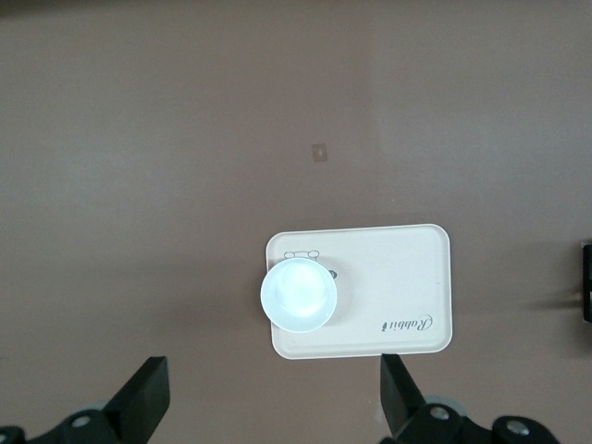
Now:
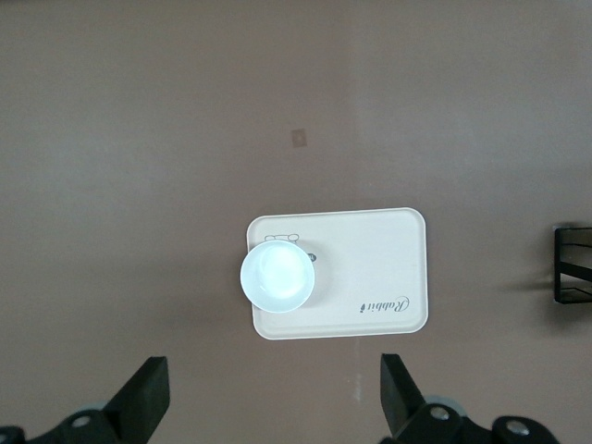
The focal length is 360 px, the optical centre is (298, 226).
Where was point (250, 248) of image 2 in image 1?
[269, 265]
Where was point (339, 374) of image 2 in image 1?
[359, 394]
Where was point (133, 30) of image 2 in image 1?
[151, 44]
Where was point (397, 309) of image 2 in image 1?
[420, 328]
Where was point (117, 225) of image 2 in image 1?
[133, 241]
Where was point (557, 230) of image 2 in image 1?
[585, 247]
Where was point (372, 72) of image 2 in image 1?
[394, 86]
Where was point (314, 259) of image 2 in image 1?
[334, 276]
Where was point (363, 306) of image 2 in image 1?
[384, 325]
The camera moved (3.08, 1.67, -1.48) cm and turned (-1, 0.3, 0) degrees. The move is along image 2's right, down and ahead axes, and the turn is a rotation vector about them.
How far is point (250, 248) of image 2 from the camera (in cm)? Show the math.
In image 1: (269, 265)
Lens distortion: small
With the camera's turn undone = (269, 265) rotated by (1, -0.3, 0) degrees = (267, 259)
Parallax in x = 267 - 250 = 17 px
Pixels from centre = 267 - 298 = -31 px
Depth = (focal length × move right - pixels from centre × move ahead) / parallax = (360 × 3.08 - (-31) × (-1.48)) / 17 = (1108.8 - 45.88) / 17 = 1062.92 / 17 = 62.5 cm
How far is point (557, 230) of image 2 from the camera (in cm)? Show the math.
In image 1: (585, 247)
Lens distortion: small
With the camera's turn undone = (585, 247) rotated by (1, -0.3, 0) degrees = (582, 241)
Parallax in x = 582 - 557 = 25 px
Pixels from centre = 582 - 298 = 284 px
Depth = (focal length × move right - pixels from centre × move ahead) / parallax = (360 × 3.08 - 284 × (-1.48)) / 25 = (1108.8 - (-420.32)) / 25 = 1529.12 / 25 = 61.2 cm
